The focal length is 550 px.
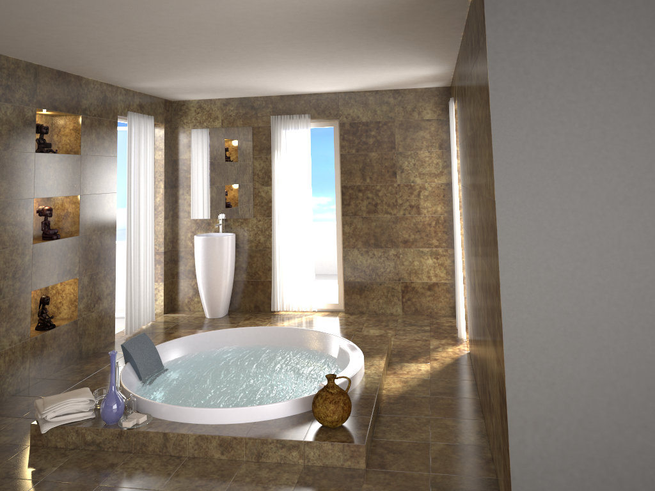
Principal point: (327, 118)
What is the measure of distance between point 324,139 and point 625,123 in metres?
20.0

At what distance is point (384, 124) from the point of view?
628 centimetres

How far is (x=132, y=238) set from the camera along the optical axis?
18.6 ft

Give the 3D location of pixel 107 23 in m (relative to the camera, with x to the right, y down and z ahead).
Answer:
(-1.33, -0.58, 3.34)

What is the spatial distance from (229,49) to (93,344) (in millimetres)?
3063

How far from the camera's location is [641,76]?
2280 mm

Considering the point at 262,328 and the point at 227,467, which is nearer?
the point at 227,467

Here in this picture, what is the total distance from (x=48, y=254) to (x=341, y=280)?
3115mm

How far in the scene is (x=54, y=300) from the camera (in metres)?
4.87

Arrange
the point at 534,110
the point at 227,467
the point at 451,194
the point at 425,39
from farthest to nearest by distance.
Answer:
the point at 451,194 > the point at 425,39 > the point at 227,467 > the point at 534,110

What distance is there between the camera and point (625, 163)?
7.42 ft

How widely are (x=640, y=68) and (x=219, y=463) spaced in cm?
291

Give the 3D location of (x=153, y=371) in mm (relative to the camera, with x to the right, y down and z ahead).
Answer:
(-1338, 1945, 4242)

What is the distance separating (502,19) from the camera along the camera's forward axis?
2.40 meters

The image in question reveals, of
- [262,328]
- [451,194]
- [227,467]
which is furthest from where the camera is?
[451,194]

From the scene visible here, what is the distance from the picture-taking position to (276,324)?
19.0 feet

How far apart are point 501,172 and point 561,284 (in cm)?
51

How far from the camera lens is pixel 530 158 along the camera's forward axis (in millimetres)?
2328

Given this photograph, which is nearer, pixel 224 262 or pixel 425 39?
pixel 425 39

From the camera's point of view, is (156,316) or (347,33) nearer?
(347,33)

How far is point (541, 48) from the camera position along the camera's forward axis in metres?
2.36

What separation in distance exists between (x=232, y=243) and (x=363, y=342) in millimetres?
2106

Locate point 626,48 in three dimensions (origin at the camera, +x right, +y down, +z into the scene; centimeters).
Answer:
(125, -29, 230)
